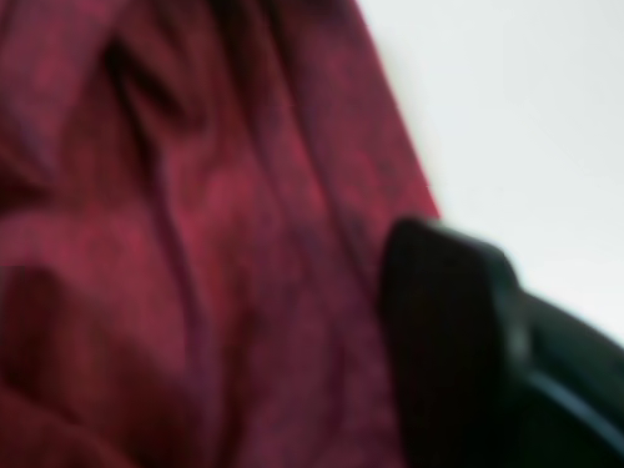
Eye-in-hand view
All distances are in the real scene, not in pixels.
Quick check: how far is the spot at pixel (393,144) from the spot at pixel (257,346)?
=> 3.9 cm
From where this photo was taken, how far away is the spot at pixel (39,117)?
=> 10.5 cm
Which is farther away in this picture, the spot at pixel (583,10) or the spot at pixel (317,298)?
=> the spot at pixel (583,10)
